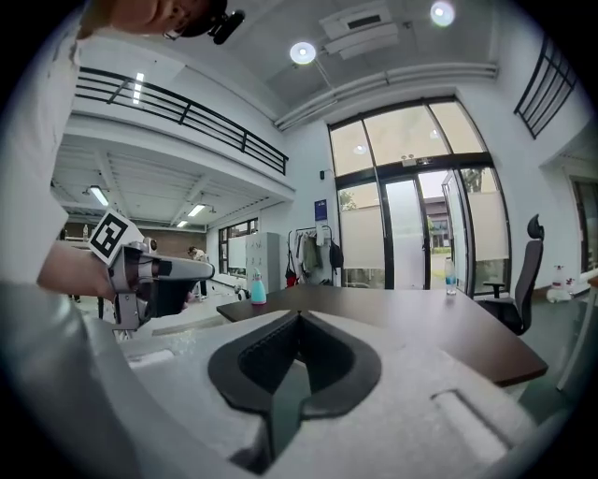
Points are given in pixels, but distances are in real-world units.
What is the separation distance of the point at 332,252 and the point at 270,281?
1.679 m

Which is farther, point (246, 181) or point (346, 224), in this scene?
point (346, 224)

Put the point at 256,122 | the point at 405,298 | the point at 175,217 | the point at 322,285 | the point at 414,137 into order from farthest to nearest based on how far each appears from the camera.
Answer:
the point at 175,217
the point at 256,122
the point at 414,137
the point at 322,285
the point at 405,298

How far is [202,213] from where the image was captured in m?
4.382

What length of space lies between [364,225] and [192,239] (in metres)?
6.707

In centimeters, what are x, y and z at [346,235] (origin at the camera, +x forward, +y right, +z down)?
(291.9, 96.8, -12.8)

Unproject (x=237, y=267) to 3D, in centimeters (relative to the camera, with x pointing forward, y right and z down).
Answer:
(500.0, -234.9, 96.4)

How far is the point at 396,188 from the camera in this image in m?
2.348

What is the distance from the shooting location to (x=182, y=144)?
4.449ft

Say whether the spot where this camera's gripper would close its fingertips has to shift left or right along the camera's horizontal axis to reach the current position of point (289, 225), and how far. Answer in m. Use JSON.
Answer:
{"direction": "left", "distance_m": 0.269}

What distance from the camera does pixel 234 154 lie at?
1.983 metres

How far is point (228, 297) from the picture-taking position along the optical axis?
154.65 inches

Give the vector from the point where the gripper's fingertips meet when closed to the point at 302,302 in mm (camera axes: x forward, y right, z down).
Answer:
(622, 16, 278)

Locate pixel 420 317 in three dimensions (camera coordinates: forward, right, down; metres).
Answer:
(0.410, 0.466, 0.295)

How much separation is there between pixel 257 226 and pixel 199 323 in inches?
114.88

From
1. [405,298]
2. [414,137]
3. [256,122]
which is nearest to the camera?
[405,298]

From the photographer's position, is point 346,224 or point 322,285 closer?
point 322,285

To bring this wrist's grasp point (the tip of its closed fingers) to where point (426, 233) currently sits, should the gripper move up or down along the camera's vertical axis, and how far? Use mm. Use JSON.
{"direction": "up", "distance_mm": 195}

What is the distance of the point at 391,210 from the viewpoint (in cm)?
241.5

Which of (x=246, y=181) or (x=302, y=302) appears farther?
(x=246, y=181)

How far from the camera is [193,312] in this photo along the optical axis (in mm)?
2431

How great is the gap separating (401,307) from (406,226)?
7.657 ft

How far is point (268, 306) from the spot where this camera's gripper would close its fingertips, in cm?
64.6

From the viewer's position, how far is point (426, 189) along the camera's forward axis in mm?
2061

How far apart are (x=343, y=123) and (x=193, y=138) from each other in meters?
3.395

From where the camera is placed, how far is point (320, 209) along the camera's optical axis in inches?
115.37

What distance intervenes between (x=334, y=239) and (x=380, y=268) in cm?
105.5
